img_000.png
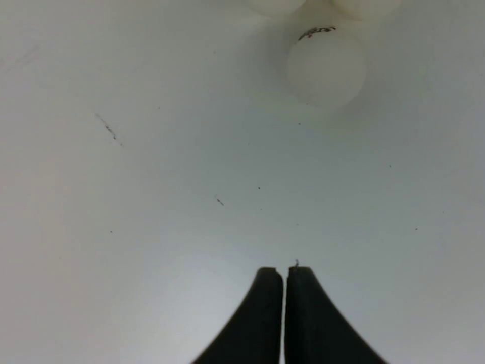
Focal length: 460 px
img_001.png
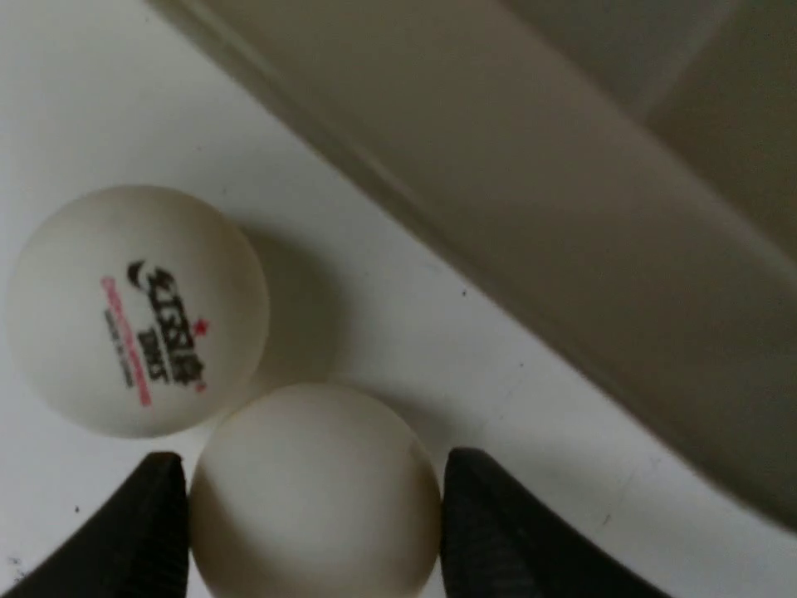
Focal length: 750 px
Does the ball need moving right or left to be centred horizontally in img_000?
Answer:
left
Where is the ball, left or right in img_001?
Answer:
left
